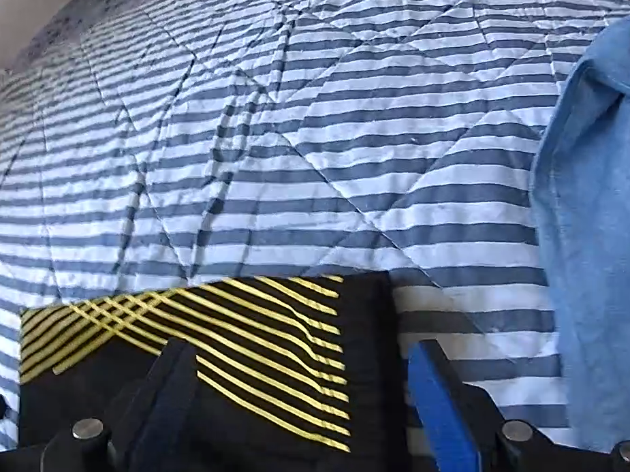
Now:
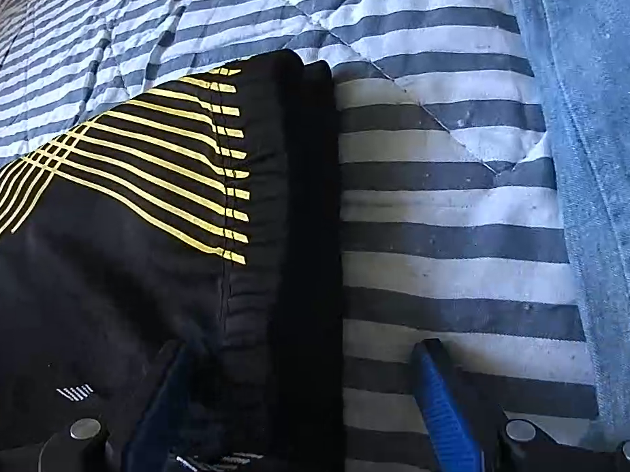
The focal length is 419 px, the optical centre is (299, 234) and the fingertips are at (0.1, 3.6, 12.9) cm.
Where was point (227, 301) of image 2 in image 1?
out of view
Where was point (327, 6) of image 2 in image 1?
[379, 207]
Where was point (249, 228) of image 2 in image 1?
[350, 424]
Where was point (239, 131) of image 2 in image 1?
[338, 346]
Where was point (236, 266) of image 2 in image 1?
[341, 453]
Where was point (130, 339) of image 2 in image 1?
out of view
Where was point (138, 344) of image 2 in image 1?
out of view
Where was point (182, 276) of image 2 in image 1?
[281, 456]
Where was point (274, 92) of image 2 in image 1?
[372, 321]
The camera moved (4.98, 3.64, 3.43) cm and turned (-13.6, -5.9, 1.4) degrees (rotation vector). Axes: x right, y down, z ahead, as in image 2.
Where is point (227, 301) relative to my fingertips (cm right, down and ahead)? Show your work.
Same point in image 1: out of view, so can't triangulate
Depth: about 11.7 cm
Right of the camera = (x - centre x) * depth / focal length = (227 - 299) * 11.7 / 419 = -2.0 cm
Down from the camera = (y - centre y) * depth / focal length = (301 - 234) * 11.7 / 419 = 1.9 cm
From the fingertips = (right, down, depth) - fingertips = (-2.0, 1.9, 11.7) - (0.1, 3.6, 12.9) = (-2.1, -1.7, -1.2) cm
Would closing now pinch that exact spot? no
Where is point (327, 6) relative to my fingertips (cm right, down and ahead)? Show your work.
Same point in image 1: (379, 207)
Lens distortion: noticeable, but triangulation still works here
With the camera's turn undone = (379, 207) rotated by (13.6, 5.9, -1.4) degrees = (428, 99)
Shift in x = 428 - 327 = 101 px
Pixels from centre = 428 - 299 = 129 px
Depth = (focal length * move right - pixels from centre * move ahead) / shift = (419 * 4.98 - 129 * 3.43) / 101 = (2086.62 - 442.47) / 101 = 1644.15 / 101 = 16.3 cm
Right of the camera: about 1.2 cm
Down from the camera: about -9.9 cm
From the fingertips = (right, down, depth) - fingertips = (1.2, -9.9, 16.3) - (0.1, 3.6, 12.9) = (1.1, -13.5, 3.4) cm
Would closing now pinch that exact spot? no
